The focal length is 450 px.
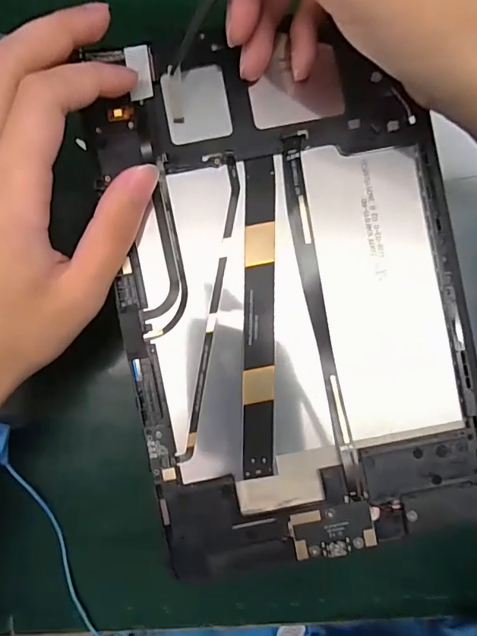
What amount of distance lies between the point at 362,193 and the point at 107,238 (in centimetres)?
11.6

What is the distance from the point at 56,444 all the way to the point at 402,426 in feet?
0.682

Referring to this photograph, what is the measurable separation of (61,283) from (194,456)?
0.095 metres

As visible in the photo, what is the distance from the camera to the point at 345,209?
0.212 meters

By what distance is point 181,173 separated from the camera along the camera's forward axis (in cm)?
20.8

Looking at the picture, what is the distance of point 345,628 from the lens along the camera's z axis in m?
0.280

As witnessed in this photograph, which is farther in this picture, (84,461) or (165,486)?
(84,461)

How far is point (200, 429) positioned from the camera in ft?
0.650

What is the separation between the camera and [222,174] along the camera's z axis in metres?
0.209

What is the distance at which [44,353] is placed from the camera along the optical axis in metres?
0.192

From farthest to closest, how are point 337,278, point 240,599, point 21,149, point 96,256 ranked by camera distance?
1. point 240,599
2. point 337,278
3. point 96,256
4. point 21,149

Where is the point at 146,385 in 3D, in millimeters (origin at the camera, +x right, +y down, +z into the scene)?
(-42, 31, 197)

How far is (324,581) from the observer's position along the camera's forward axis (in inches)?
10.79

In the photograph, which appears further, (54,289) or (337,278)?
(337,278)

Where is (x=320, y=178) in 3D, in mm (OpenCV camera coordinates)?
(36, -61, 209)

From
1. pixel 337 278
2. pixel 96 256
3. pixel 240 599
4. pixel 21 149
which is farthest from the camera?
pixel 240 599

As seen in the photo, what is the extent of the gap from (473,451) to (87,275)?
188 mm

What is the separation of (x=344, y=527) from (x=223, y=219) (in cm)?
14.9

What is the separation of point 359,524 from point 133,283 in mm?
149

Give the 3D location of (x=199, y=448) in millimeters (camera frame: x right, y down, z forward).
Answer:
(-18, 60, 198)

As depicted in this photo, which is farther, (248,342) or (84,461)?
(84,461)

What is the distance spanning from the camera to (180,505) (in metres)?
0.192

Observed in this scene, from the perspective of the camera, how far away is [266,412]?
0.661 feet
